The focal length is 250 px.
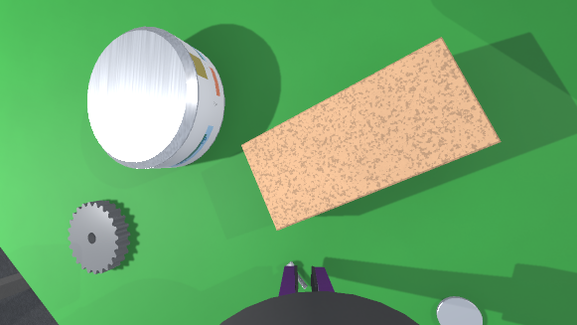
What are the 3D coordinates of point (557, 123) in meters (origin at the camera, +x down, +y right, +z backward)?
(-0.017, 0.121, -0.115)

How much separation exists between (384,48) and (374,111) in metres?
0.050

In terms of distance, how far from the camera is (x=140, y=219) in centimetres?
19.1

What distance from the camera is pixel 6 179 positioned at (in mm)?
244

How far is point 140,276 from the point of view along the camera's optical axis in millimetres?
192

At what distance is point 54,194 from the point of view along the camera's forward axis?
0.222m

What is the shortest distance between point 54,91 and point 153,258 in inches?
6.89

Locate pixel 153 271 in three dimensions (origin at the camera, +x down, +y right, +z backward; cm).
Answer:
(8.2, -10.1, -18.8)

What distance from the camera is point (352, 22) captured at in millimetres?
141

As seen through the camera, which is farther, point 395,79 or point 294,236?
point 294,236

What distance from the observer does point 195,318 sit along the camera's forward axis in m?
0.177

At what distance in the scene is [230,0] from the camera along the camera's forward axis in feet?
0.540

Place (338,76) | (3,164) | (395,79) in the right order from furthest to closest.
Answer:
(3,164) > (338,76) > (395,79)

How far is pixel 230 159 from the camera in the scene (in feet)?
0.546

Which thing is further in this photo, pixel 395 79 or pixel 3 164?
pixel 3 164

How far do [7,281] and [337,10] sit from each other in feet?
4.873

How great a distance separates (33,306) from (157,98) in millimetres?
2257
